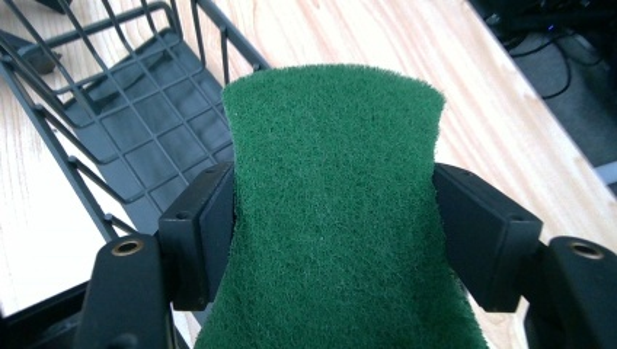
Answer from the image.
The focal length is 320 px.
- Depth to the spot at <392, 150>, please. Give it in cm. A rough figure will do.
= 9
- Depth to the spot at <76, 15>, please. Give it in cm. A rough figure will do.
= 26
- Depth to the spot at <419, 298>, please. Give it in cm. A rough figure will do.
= 8
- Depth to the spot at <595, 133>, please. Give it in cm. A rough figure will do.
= 125
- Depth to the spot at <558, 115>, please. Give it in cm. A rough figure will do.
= 125
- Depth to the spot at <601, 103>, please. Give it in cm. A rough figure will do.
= 132
